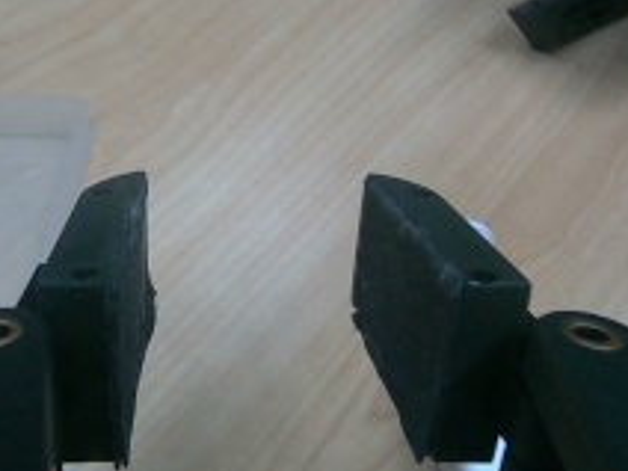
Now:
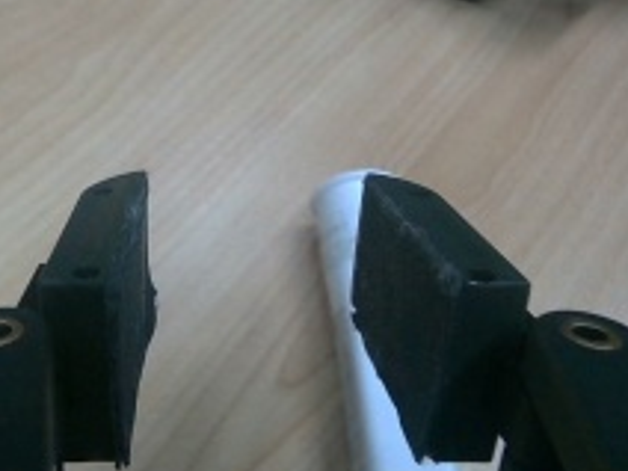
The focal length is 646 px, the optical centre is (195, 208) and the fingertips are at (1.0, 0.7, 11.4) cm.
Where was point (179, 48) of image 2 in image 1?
[267, 93]
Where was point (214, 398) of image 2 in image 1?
[313, 425]
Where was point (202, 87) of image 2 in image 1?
[291, 131]
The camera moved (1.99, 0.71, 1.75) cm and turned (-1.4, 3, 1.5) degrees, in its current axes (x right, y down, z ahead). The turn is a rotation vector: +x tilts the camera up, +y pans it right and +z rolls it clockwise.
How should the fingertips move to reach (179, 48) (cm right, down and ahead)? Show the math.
Match in image 1: (267, 93)
Lens distortion: small
Without the rotation = (267, 93) rotated by (1.4, -3, -1.5) degrees = (230, 76)
Disparity in x = 230 - 179 = 51 px
Pixels from centre = 230 - 195 = 35 px
Depth = (focal length × move right - pixels from centre × move ahead) / disparity = (646 × 1.99 - 35 × 1.75) / 51 = (1285.54 - 61.25) / 51 = 1224.29 / 51 = 24.0 cm
Right of the camera = (x - centre x) × depth / focal length = (179 - 195) × 24.0 / 646 = -0.6 cm
Down from the camera = (y - centre y) × depth / focal length = (48 - 208) × 24.0 / 646 = -5.9 cm
From the fingertips = (right, down, depth) - fingertips = (-0.6, -5.9, 24.0) - (1.0, 0.7, 11.4) = (-1.6, -6.6, 12.6) cm
Between the fingers? no
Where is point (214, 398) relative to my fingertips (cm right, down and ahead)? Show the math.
Match in image 1: (313, 425)
Lens distortion: small
Without the rotation = (313, 425) rotated by (1.4, -3, -1.5) degrees = (283, 403)
Disparity in x = 283 - 214 = 69 px
Pixels from centre = 283 - 195 = 88 px
Depth = (focal length × move right - pixels from centre × move ahead) / disparity = (646 × 1.99 - 88 × 1.75) / 69 = (1285.54 - 154) / 69 = 1131.54 / 69 = 16.4 cm
Right of the camera = (x - centre x) × depth / focal length = (214 - 195) × 16.4 / 646 = 0.5 cm
Down from the camera = (y - centre y) × depth / focal length = (398 - 208) × 16.4 / 646 = 4.8 cm
From the fingertips = (right, down, depth) - fingertips = (0.5, 4.8, 16.4) - (1.0, 0.7, 11.4) = (-0.5, 4.1, 5.0) cm
Between the fingers? no
